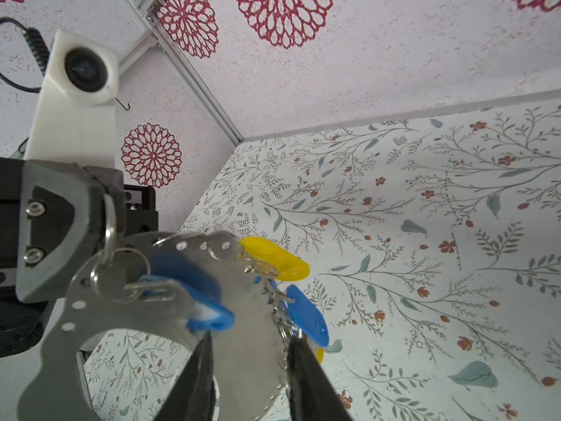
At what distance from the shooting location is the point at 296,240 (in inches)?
17.69

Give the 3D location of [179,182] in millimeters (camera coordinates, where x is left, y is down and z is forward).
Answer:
(317, -82, 758)

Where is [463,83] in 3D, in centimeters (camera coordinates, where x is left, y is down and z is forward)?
(-29.5, -19.4, 44.8)

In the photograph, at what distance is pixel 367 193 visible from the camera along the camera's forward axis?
432 millimetres

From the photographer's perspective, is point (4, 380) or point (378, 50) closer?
point (378, 50)

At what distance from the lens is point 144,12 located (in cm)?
60.7

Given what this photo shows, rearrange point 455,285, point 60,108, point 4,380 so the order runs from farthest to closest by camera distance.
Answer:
point 4,380
point 455,285
point 60,108

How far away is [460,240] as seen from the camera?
321mm

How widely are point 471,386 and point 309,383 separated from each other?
25.4 cm

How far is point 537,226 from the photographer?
0.293m

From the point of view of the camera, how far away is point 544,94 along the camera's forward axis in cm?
39.0

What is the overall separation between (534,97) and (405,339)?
36.4 centimetres

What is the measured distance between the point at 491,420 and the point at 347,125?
1.576 ft

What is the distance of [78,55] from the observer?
12.8cm

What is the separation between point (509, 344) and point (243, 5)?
63.2cm

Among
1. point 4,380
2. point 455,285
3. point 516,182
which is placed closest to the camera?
point 455,285

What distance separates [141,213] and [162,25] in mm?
704

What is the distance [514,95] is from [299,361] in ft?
1.707

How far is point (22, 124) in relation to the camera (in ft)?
1.585

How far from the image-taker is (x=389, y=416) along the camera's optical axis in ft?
0.844

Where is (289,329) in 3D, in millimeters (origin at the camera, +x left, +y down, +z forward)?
(-3, 46, 108)

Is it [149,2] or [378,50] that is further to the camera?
[149,2]

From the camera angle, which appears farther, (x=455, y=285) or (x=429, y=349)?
(x=455, y=285)
